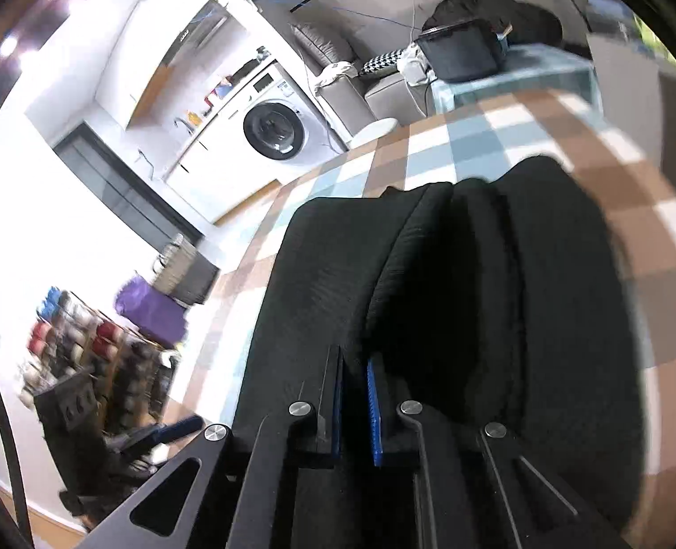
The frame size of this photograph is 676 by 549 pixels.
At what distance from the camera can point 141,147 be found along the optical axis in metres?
2.579

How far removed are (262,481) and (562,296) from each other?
0.545 feet

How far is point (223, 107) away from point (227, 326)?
2430 millimetres

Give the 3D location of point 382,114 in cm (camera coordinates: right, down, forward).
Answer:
(24.9, -93.0, 137.2)

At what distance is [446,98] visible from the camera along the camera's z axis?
0.707 metres

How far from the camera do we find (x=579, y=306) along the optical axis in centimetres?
10.7

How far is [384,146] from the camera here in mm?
447

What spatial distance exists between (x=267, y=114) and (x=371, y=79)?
2.949 ft

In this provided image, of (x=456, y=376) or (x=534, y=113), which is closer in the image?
(x=456, y=376)

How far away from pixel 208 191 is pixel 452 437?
132.31 inches

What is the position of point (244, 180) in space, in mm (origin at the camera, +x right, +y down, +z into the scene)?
(-967, -974, 2592)

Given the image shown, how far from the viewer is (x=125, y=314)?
1346mm

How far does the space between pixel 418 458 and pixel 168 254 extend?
1895 millimetres

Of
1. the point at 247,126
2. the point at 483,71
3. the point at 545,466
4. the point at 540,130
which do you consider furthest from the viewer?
the point at 247,126

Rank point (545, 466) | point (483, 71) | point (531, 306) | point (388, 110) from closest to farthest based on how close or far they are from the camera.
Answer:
1. point (545, 466)
2. point (531, 306)
3. point (483, 71)
4. point (388, 110)

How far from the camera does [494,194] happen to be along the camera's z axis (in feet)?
0.585

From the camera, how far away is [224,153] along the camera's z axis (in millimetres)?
2379

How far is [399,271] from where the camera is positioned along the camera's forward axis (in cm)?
13.9

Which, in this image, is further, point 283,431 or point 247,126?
point 247,126

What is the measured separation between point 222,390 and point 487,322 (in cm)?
29.8

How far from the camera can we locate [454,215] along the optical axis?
182 millimetres

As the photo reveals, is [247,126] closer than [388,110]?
No

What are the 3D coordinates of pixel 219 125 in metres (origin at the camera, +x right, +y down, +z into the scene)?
(-1.144, -1.432, 2.141)
